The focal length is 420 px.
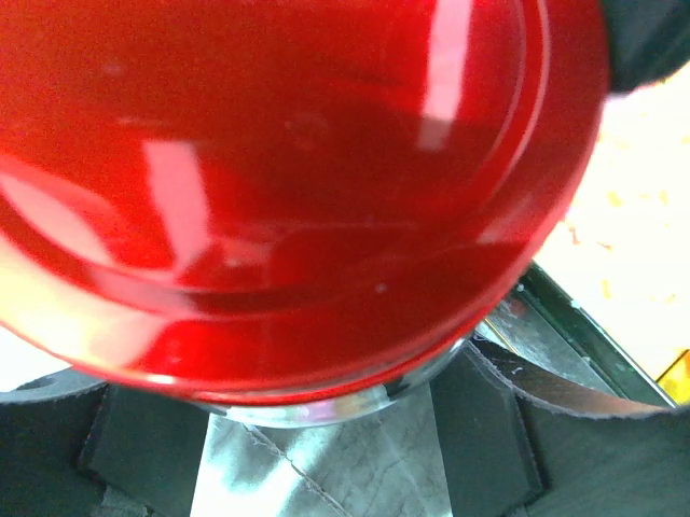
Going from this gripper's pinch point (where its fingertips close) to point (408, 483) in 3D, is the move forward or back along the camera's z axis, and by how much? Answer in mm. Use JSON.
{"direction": "back", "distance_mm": 120}

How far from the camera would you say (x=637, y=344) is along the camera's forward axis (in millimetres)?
147

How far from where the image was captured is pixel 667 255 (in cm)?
15.4

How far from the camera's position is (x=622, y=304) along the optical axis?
0.495 feet

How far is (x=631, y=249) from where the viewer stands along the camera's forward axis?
15.6 cm

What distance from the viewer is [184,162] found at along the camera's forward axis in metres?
0.033

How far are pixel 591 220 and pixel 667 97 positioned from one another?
6.7cm

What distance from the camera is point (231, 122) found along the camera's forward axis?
3.3 cm

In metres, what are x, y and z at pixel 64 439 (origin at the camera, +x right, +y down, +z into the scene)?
(-0.021, 0.013, 0.031)

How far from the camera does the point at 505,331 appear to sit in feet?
0.317

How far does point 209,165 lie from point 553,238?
15.5 cm

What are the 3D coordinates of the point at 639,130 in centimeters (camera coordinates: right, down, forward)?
(12.0, -5.3, 16.9)

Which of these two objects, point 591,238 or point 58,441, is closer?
point 58,441

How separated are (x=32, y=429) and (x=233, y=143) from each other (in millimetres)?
27

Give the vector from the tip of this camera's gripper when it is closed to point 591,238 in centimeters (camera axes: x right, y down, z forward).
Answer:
(9.9, -2.6, 0.9)

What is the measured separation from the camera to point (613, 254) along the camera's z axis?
15.6cm

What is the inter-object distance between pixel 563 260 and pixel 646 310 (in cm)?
3.3

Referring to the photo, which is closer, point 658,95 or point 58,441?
point 58,441

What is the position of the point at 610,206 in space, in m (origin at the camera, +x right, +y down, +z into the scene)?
(0.103, -0.021, 0.161)

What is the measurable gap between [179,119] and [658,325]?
0.173 meters

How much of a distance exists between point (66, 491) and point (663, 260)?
0.186 metres

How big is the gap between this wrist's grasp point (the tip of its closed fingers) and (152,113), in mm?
121

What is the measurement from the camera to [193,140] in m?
0.033

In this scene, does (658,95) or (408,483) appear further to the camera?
(658,95)
